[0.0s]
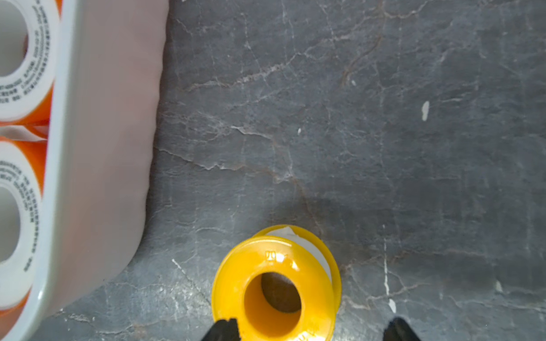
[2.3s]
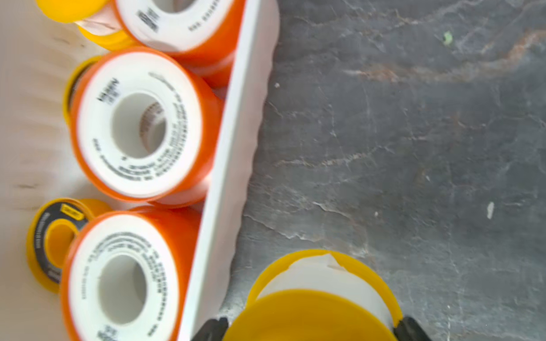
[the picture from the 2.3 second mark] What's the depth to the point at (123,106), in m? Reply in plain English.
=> Roughly 0.162 meters.
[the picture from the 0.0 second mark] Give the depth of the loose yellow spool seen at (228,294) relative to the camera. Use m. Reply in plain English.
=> Maybe 0.142 meters.
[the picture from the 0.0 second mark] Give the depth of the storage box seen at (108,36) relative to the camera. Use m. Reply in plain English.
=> About 0.129 meters from the camera.
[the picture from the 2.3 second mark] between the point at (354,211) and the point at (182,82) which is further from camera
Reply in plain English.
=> The point at (354,211) is more distant.
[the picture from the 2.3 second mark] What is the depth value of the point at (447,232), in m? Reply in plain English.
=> Approximately 0.160 meters.
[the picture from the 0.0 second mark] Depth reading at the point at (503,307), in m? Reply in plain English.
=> I'd say 0.126 meters.
